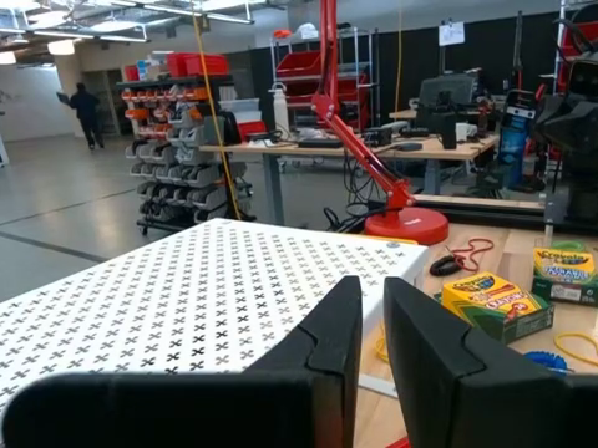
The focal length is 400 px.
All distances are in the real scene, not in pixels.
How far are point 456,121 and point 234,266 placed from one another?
2.025 m

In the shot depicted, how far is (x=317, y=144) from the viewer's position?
2370mm

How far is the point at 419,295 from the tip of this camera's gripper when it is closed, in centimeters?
2.1

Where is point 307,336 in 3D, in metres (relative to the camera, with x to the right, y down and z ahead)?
(0.002, 0.020, 0.072)

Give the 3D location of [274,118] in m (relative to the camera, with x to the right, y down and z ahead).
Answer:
(-0.165, -0.744, 2.886)

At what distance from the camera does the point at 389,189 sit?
68.8 cm

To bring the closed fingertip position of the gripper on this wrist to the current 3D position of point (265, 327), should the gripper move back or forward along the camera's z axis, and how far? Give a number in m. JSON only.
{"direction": "forward", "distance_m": 0.101}

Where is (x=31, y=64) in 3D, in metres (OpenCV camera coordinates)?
(-3.460, -2.085, 5.575)

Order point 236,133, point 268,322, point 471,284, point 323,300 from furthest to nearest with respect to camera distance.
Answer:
point 236,133 > point 471,284 > point 268,322 > point 323,300

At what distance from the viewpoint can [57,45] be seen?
5.365m

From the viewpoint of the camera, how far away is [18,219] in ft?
13.285

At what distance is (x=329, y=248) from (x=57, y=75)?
21.655 feet

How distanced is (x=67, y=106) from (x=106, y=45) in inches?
38.42

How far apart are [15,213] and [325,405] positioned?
485.1cm

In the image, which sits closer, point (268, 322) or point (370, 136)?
point (268, 322)

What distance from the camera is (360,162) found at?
70.8 centimetres

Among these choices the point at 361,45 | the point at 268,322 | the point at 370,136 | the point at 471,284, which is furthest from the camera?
the point at 361,45

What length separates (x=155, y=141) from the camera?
129.22 inches

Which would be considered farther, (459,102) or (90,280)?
(459,102)

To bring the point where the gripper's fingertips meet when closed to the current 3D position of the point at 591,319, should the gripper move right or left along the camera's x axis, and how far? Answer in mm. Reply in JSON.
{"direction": "right", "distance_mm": 297}

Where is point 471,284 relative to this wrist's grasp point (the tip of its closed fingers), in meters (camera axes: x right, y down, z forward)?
(0.182, 0.051, 0.346)

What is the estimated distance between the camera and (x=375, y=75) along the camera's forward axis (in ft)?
15.082

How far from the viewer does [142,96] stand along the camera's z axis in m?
3.236

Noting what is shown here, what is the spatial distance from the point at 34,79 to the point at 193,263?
6.596 meters

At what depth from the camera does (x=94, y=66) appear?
5.605 meters

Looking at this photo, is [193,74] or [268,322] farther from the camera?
[193,74]

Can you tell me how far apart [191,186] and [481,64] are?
309.1 centimetres
